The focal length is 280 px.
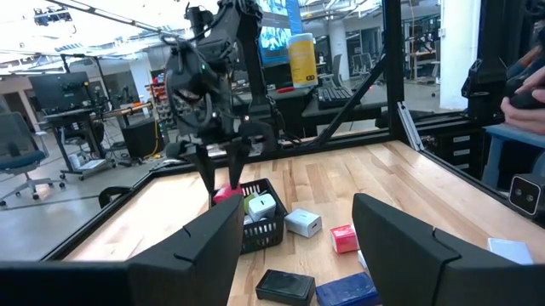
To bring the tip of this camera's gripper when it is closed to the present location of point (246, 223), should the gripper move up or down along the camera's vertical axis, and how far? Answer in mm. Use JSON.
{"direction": "down", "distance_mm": 76}

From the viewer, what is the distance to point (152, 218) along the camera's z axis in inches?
22.02

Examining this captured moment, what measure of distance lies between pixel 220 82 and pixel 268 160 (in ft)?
1.255

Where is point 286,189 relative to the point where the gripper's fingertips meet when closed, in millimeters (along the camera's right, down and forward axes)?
(15, 53, 474)

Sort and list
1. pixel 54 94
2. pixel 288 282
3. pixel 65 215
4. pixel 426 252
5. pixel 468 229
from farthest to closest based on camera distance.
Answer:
pixel 54 94 > pixel 65 215 > pixel 468 229 > pixel 288 282 > pixel 426 252

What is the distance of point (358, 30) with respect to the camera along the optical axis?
13.079 feet

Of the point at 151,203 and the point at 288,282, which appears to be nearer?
the point at 288,282

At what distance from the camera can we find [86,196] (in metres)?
2.760

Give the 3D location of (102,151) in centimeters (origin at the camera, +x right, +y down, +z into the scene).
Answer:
(-232.2, -5.3, 368.9)

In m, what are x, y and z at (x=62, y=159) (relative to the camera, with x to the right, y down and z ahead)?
(-2.978, 0.052, 3.827)

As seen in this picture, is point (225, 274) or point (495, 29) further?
point (495, 29)

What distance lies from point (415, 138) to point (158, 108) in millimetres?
4362

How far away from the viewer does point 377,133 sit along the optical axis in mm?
782

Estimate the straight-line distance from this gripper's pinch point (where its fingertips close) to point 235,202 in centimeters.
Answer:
2.8

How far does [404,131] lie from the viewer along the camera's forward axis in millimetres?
735

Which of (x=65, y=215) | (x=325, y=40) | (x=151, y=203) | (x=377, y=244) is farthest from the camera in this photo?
(x=325, y=40)

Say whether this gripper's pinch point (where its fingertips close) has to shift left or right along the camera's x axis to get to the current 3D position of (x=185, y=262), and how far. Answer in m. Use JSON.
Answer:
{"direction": "left", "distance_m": 0.029}

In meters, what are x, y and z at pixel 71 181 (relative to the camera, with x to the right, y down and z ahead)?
(-2.500, 0.317, 3.348)

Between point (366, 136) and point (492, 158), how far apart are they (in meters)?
0.341

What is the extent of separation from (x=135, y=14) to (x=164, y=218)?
4.654 meters

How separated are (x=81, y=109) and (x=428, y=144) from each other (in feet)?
13.369

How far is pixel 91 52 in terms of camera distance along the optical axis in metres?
4.244

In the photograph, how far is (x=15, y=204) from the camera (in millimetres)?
2922

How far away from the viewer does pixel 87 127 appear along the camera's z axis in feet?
11.610

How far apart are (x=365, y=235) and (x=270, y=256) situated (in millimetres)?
320

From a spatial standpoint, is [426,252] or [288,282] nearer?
[426,252]

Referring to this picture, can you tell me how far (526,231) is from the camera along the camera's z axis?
34.9 centimetres
